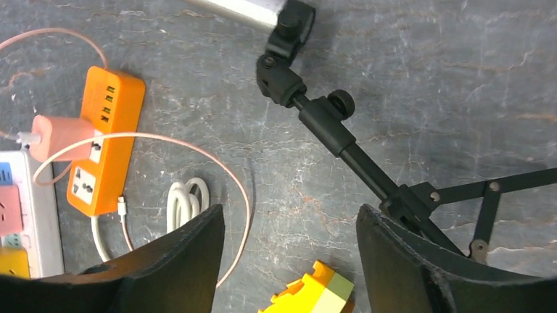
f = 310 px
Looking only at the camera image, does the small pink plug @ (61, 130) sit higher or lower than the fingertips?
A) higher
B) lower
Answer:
A
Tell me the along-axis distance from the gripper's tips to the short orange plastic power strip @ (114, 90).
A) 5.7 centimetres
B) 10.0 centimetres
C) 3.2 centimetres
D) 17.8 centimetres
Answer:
D
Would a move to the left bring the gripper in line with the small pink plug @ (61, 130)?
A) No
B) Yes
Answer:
B
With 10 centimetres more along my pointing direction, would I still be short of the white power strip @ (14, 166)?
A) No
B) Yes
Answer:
B
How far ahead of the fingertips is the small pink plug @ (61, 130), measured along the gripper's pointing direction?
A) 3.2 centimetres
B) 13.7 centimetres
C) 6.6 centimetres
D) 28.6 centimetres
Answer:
B
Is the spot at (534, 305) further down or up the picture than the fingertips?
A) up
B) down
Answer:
B
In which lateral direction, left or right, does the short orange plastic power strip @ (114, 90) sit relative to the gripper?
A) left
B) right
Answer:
A
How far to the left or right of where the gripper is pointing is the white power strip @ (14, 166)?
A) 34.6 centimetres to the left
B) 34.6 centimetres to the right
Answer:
A
